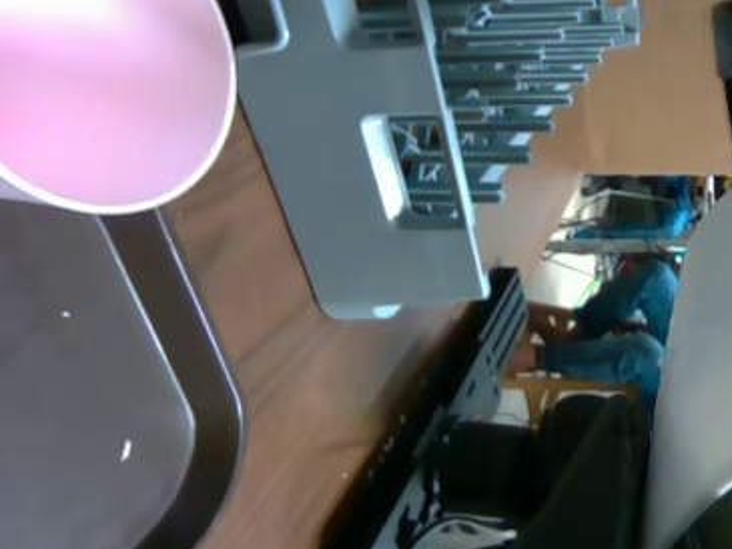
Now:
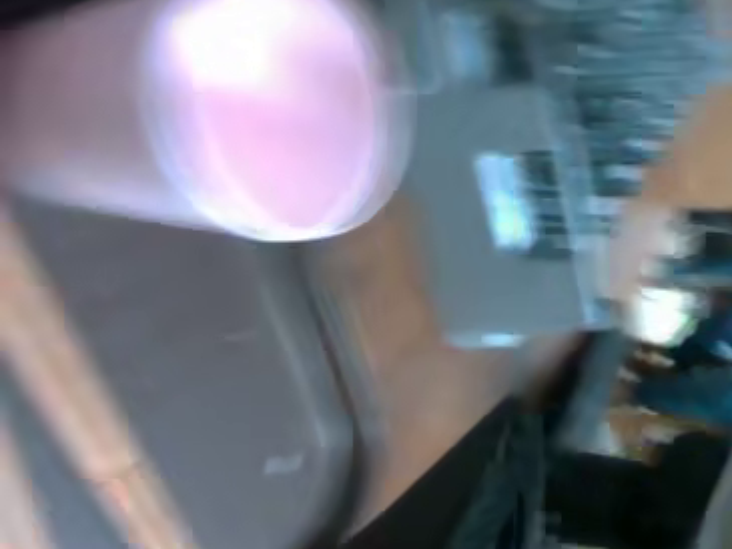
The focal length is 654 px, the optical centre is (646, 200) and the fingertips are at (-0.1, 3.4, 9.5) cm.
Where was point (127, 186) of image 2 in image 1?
out of view
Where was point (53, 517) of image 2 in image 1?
out of view
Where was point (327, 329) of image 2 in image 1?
[194, 298]
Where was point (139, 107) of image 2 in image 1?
out of view
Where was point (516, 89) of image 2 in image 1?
[392, 49]
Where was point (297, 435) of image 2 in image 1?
[159, 417]
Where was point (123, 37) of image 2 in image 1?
out of view
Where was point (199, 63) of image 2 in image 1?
out of view
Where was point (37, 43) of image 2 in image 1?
out of view
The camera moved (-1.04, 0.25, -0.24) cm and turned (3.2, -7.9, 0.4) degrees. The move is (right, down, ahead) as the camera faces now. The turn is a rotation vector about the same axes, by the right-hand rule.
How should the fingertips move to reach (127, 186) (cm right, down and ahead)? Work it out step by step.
Match in image 1: out of view, so can't triangulate
Depth ≈ 16.6 cm
Right of the camera ≈ -13.4 cm
Down from the camera ≈ -0.4 cm
From the fingertips = (right, down, depth) - fingertips = (-13.4, -0.4, 16.6) - (-0.1, 3.4, 9.5) = (-13.3, -3.8, 7.1) cm
Between the fingers? no
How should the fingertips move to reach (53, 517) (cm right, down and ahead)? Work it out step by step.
Match in image 1: out of view, so can't triangulate
Depth ≈ 19.7 cm
Right of the camera ≈ -18.1 cm
Down from the camera ≈ 9.7 cm
From the fingertips = (right, down, depth) - fingertips = (-18.1, 9.7, 19.7) - (-0.1, 3.4, 9.5) = (-18.0, 6.3, 10.2) cm
Between the fingers? no
